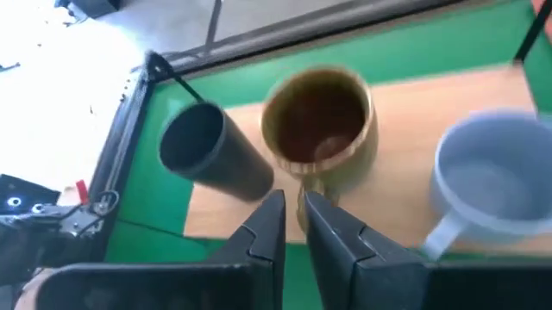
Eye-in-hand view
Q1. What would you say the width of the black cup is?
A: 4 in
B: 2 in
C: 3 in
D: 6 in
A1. C: 3 in

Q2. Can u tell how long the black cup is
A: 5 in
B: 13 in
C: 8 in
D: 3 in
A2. A: 5 in

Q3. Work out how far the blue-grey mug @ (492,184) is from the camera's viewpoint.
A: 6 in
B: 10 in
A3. B: 10 in

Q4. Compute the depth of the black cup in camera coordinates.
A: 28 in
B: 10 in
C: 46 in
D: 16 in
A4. B: 10 in

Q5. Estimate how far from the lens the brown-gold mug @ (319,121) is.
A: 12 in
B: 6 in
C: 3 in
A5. A: 12 in

